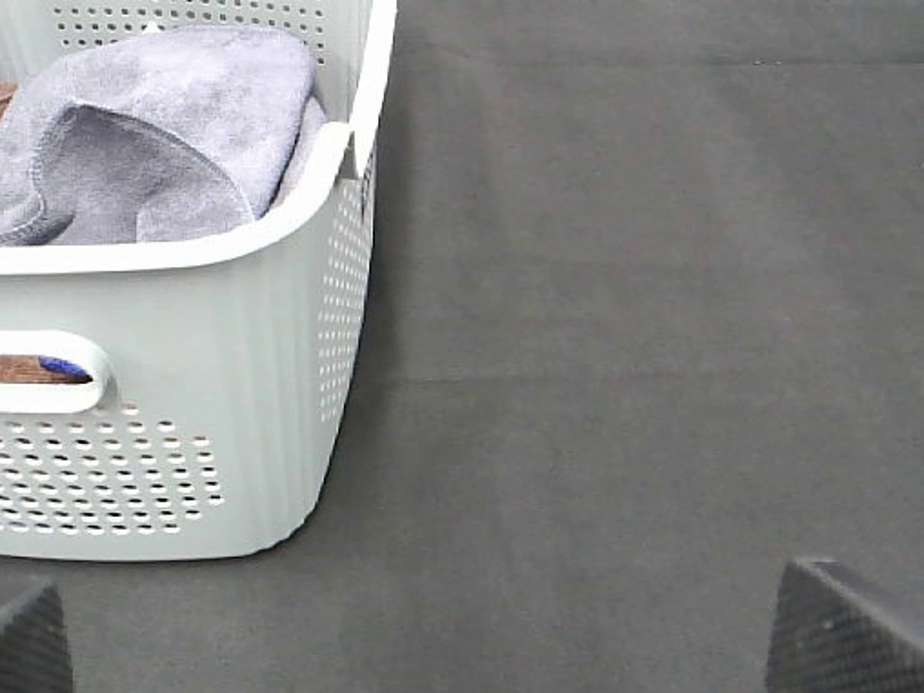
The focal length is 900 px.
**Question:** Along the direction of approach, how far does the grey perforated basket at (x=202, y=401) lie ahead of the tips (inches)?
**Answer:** Approx. 7.2in.

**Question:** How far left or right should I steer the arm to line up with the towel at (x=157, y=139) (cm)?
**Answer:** Left by 11.5cm.

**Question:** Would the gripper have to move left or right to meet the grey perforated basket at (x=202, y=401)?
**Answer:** Left.

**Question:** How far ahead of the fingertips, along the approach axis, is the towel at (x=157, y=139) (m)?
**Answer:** Approx. 0.337m.

